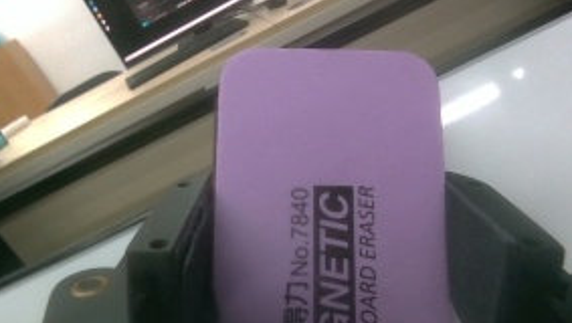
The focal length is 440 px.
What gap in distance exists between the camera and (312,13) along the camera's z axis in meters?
1.25

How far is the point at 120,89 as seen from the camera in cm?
149.6

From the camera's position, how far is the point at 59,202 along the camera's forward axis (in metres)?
1.12

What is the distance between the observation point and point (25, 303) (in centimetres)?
13.0

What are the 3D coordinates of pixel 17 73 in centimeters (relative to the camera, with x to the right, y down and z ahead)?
(-242.1, -79.0, 394.0)

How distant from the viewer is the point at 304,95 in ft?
0.30

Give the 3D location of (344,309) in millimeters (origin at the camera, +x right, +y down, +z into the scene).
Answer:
(11, 28, 82)

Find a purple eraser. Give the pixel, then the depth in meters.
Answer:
(330, 239), 0.086 meters

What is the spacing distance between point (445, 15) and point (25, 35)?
4.06m

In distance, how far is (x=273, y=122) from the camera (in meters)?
0.09

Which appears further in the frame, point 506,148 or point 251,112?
point 506,148

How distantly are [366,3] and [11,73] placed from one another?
3.88m

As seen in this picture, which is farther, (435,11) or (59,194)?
(435,11)

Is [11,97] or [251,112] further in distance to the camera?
[11,97]

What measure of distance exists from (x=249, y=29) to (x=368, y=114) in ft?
4.62

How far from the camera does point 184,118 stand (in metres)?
1.01

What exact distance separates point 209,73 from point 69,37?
11.522ft

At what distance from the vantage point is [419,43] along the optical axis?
139.2 cm
